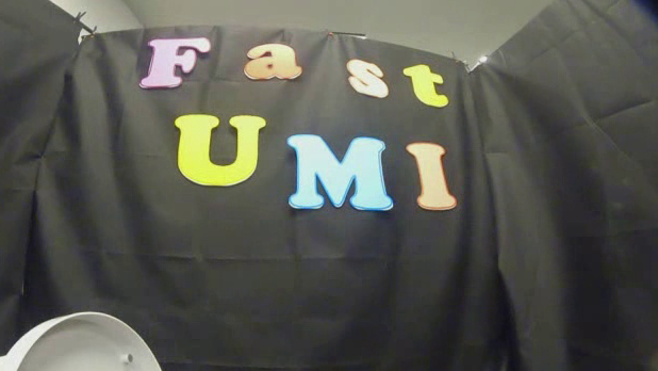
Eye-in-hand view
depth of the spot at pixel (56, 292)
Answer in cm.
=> 80.3 cm.
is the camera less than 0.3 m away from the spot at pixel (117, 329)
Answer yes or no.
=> No.
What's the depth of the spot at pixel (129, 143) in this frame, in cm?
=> 110.5 cm.
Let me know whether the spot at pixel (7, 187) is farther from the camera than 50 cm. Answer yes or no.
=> Yes.
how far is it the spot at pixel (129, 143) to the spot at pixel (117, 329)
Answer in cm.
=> 94.6 cm.
